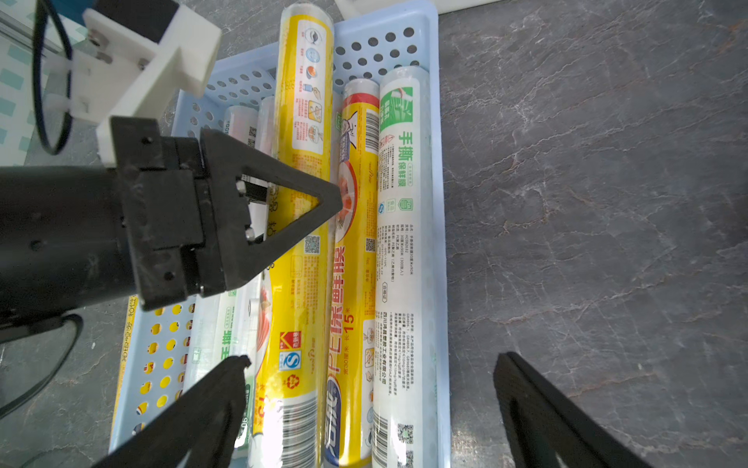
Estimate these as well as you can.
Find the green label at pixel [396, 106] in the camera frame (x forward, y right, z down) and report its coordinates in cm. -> [22.0, 2.3, -9.4]
